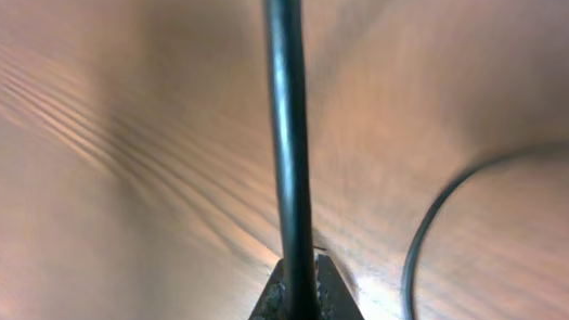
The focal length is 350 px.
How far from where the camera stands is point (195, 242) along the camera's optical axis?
0.277 meters

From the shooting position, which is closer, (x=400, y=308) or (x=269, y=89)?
(x=400, y=308)

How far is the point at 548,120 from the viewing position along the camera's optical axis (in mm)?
192

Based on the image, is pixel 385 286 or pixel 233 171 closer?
pixel 385 286

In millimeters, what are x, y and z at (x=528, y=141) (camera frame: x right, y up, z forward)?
(140, 11, 195)

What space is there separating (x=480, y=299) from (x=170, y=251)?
223 millimetres

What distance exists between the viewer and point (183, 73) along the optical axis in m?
0.307

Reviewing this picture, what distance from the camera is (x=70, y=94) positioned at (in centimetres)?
36.4

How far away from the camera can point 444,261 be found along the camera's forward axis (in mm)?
203

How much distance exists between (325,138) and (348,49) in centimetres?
6.5

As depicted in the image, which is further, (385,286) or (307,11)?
(307,11)

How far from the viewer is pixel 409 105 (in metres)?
0.225

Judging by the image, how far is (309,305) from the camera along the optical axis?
7.3cm

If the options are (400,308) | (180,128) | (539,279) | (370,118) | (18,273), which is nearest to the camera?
(539,279)

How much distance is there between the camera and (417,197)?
0.215 meters

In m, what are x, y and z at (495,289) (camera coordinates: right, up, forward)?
(0.119, -0.073, 0.191)

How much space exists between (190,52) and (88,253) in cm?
20.2

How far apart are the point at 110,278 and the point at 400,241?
9.74 inches

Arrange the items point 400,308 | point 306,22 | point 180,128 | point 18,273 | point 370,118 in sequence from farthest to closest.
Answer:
point 18,273 → point 180,128 → point 306,22 → point 370,118 → point 400,308

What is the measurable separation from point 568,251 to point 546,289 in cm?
2.3

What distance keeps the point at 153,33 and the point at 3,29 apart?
0.798ft

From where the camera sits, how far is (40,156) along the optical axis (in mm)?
370

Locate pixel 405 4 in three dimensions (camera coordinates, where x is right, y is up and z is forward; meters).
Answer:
(0.082, 0.105, 0.235)
